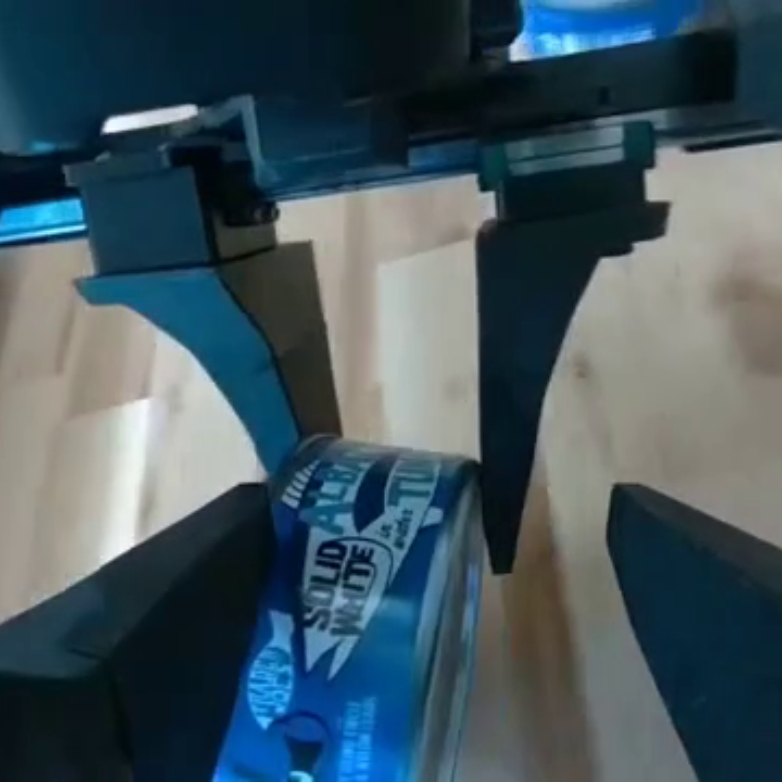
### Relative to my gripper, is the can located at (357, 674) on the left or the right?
left

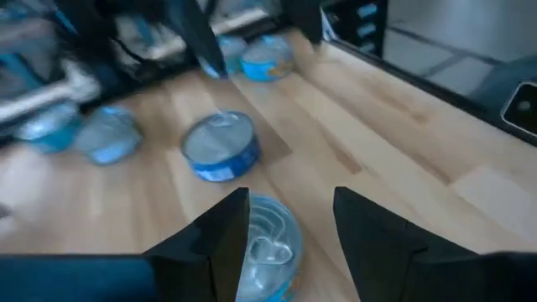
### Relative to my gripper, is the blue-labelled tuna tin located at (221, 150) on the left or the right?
left

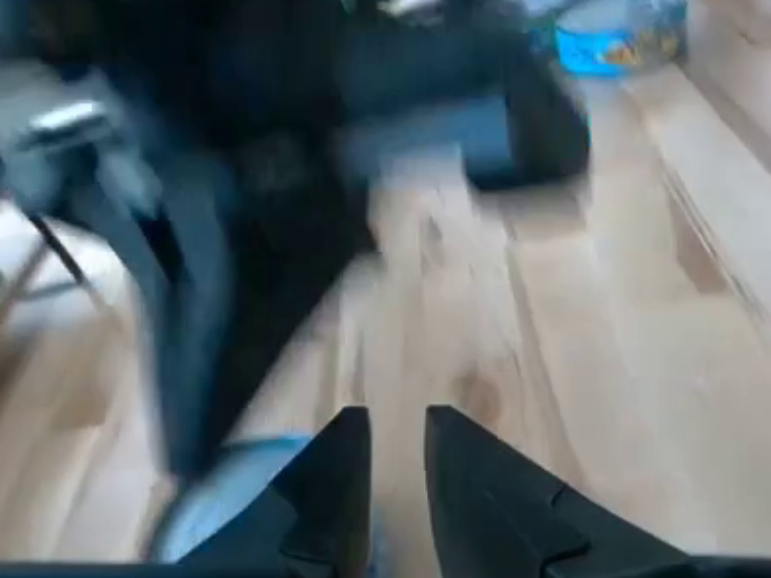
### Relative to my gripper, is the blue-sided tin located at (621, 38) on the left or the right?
right

